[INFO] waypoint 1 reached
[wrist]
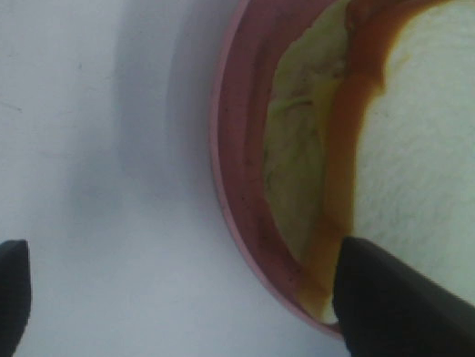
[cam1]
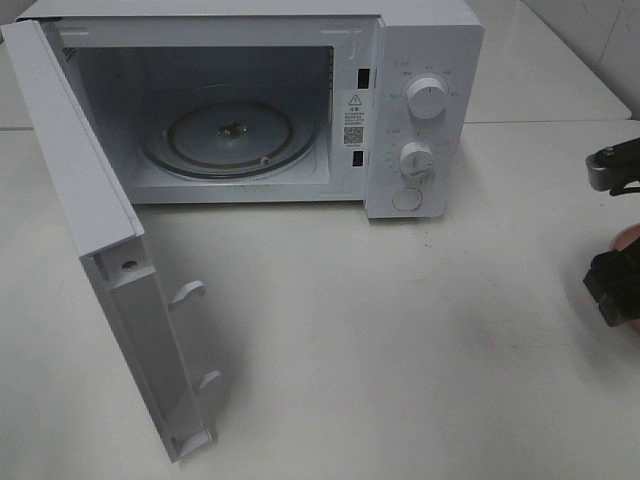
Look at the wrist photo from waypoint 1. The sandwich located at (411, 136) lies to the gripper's right.
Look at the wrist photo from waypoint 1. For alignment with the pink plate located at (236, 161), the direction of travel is right.
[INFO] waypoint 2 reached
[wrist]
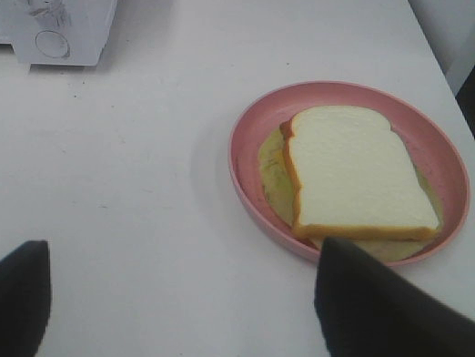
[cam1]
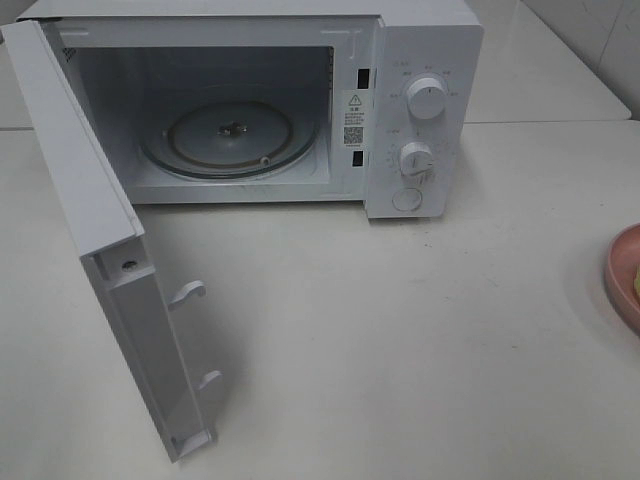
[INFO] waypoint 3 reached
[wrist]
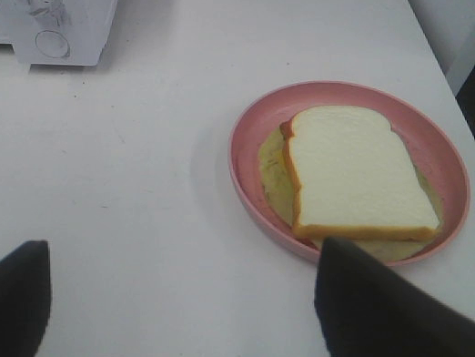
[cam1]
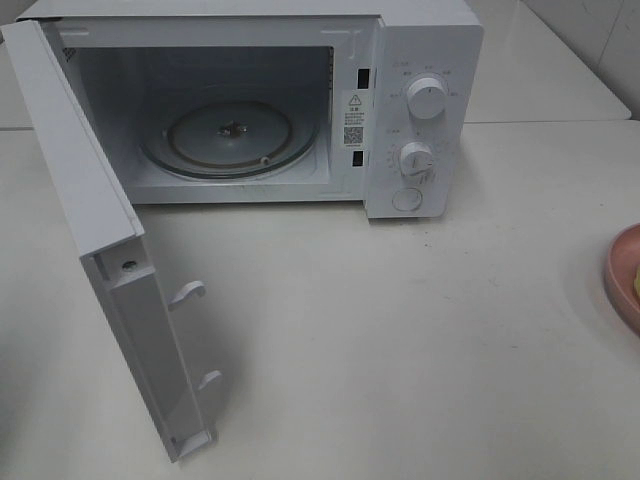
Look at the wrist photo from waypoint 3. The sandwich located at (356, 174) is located 29 cm from the end effector's fingertips.
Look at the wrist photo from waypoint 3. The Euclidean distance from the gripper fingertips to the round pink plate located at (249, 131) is 34 cm.
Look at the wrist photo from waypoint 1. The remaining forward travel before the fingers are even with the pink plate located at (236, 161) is 8 cm.
